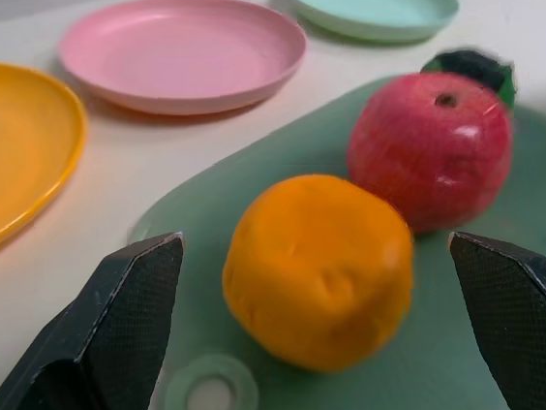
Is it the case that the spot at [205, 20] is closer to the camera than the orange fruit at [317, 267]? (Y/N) N
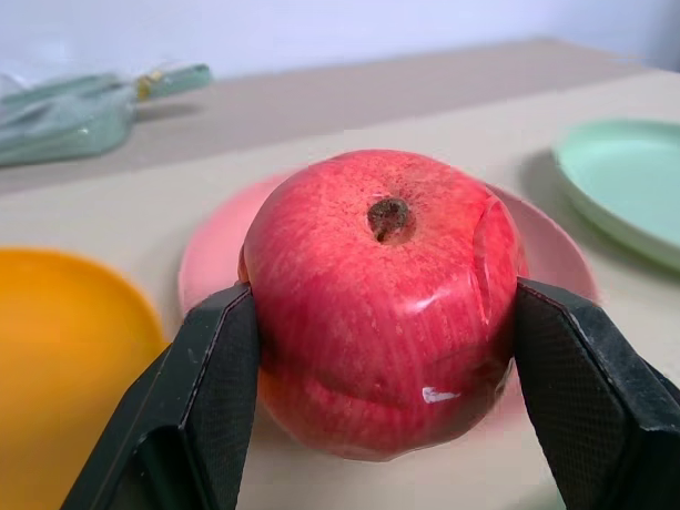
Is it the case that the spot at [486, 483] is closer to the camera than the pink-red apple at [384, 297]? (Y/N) N
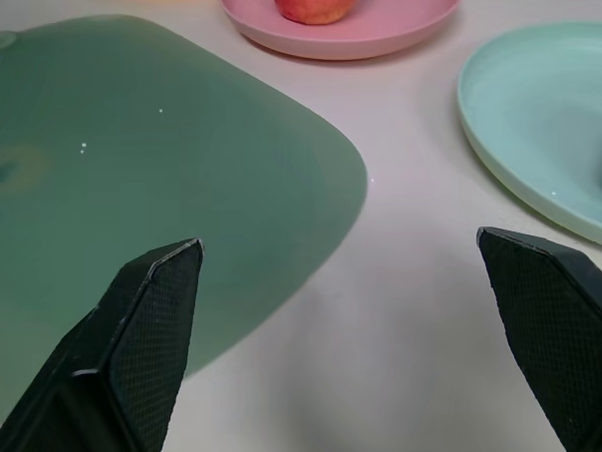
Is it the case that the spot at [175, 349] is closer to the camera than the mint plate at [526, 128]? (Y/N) Y
